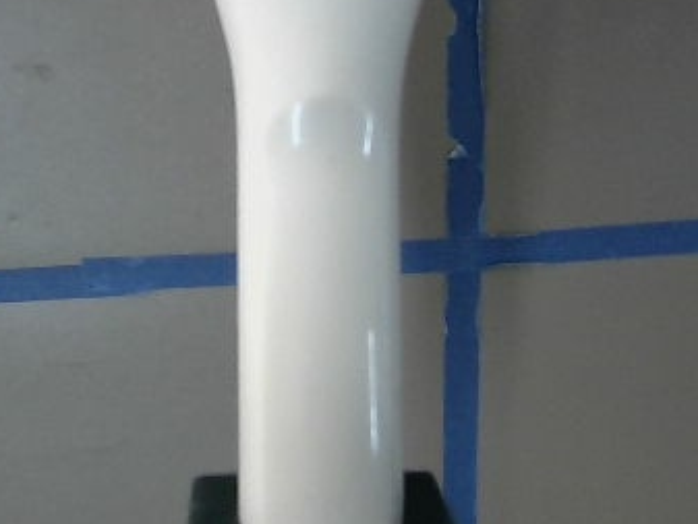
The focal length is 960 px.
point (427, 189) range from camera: 251 mm
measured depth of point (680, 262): 267 mm
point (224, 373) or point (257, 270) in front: Point (257, 270)
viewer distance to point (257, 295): 141 mm
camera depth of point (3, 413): 262 mm
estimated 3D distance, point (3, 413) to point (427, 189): 132 mm
